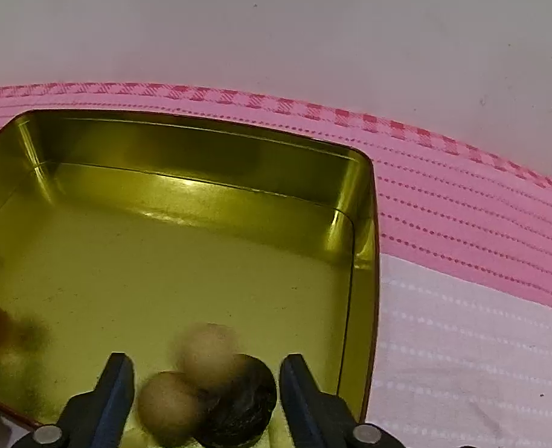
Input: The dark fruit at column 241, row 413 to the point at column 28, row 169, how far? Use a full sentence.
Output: The segment joining the dark fruit at column 241, row 413 and the point at column 28, row 169 has a length of 228 millimeters.
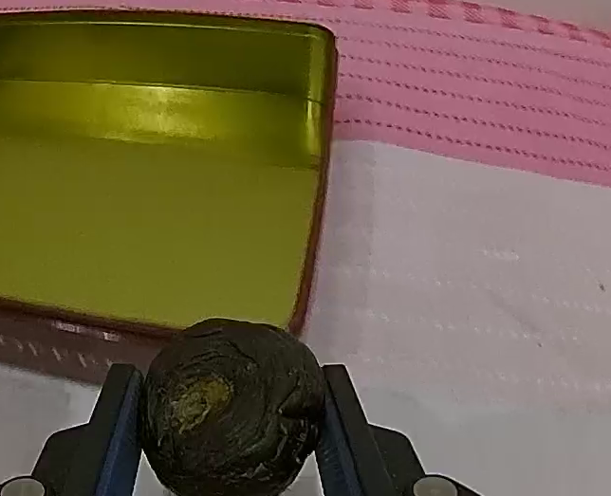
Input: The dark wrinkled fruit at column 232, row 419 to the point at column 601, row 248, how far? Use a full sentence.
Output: The segment joining the dark wrinkled fruit at column 232, row 419 and the point at column 601, row 248 has a length of 224 millimeters.
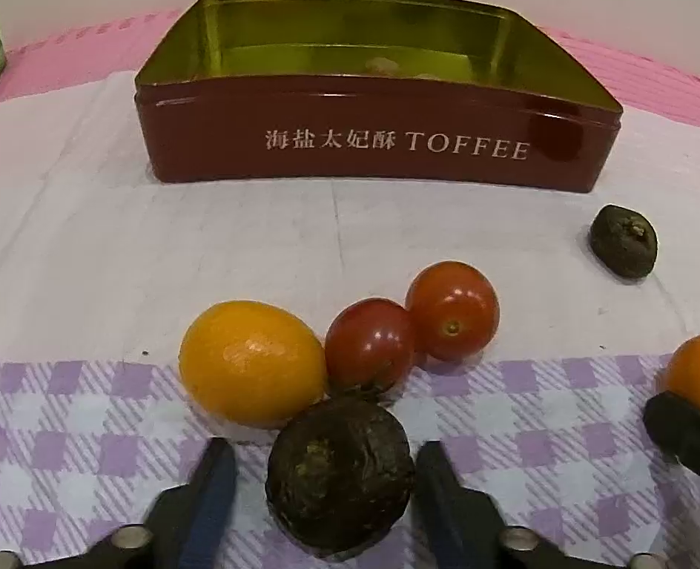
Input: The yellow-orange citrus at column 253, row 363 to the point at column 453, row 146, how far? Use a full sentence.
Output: The segment joining the yellow-orange citrus at column 253, row 363 and the point at column 453, row 146 has a length of 138 millimeters.
